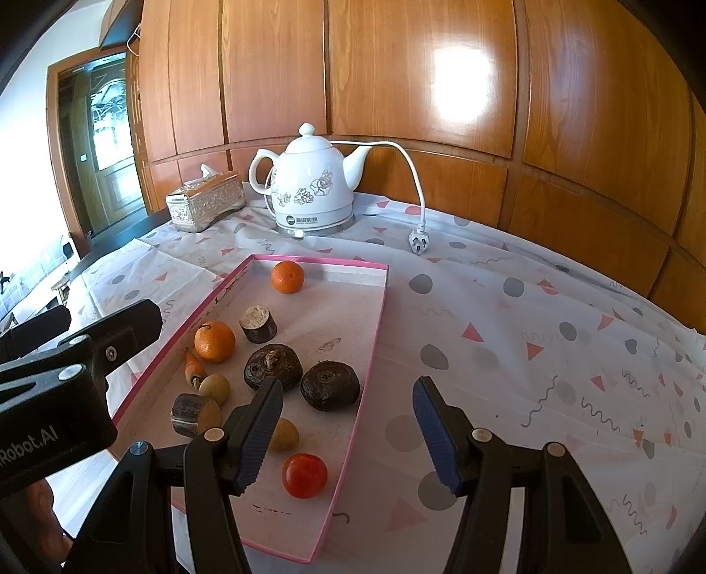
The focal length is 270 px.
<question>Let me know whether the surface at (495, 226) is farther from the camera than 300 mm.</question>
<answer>Yes</answer>
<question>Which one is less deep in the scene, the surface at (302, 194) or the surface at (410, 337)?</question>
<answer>The surface at (410, 337)</answer>
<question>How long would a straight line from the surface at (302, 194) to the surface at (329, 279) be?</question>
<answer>170 mm</answer>
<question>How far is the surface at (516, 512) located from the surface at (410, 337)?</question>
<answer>191 mm</answer>
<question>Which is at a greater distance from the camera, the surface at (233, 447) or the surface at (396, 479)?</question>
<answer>The surface at (396, 479)</answer>
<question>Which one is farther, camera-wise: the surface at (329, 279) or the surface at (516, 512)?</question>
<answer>The surface at (329, 279)</answer>
